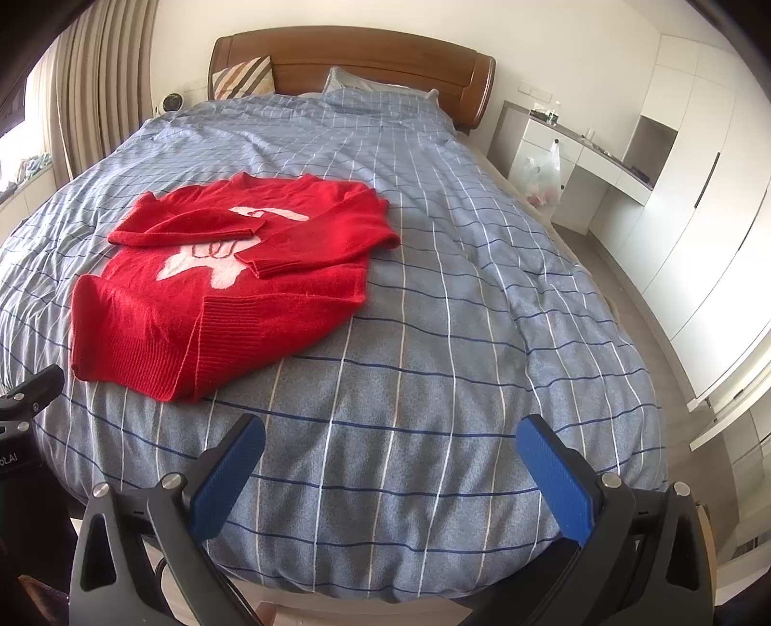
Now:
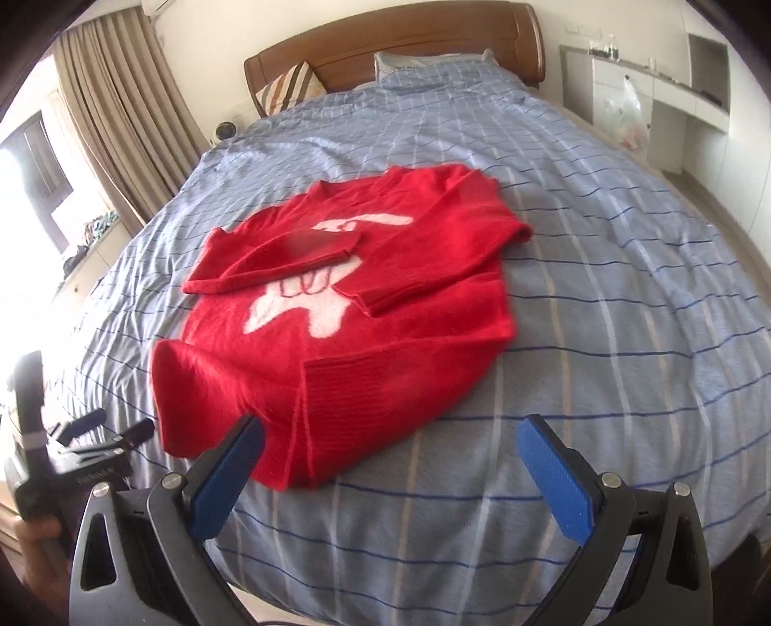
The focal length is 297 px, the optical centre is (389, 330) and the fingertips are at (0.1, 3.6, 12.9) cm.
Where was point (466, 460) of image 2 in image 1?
[315, 388]
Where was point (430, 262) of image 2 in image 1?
[314, 250]
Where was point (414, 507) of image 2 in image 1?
[273, 424]
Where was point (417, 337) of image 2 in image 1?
[291, 293]
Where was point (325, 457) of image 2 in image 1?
[209, 370]
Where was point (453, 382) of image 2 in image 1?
[313, 326]
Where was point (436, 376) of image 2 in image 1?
[301, 321]
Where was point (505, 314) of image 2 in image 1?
[361, 292]
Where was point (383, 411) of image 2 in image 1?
[258, 338]
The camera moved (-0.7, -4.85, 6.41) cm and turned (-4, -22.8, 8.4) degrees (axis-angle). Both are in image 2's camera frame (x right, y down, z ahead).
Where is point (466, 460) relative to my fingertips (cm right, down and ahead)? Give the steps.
Same point in image 1: (315, 388)
Lens distortion: too large to triangulate
Estimated depth ≈ 16.4 cm
Right of the camera ≈ 4.7 cm
Down from the camera ≈ 7.9 cm
Offset = (right, down, depth) - fingertips = (4.7, 7.9, 16.4) - (0.1, 3.6, 12.9) = (4.6, 4.3, 3.5) cm
Would the fingertips close on that exact spot? no
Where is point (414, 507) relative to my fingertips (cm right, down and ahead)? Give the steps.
Same point in image 1: (273, 424)
Lens distortion: too large to triangulate
Estimated depth ≈ 16.0 cm
Right of the camera ≈ 1.6 cm
Down from the camera ≈ 10.9 cm
Offset = (right, down, depth) - fingertips = (1.6, 10.9, 16.0) - (0.1, 3.6, 12.9) = (1.5, 7.3, 3.1) cm
Would the fingertips close on that exact spot? no
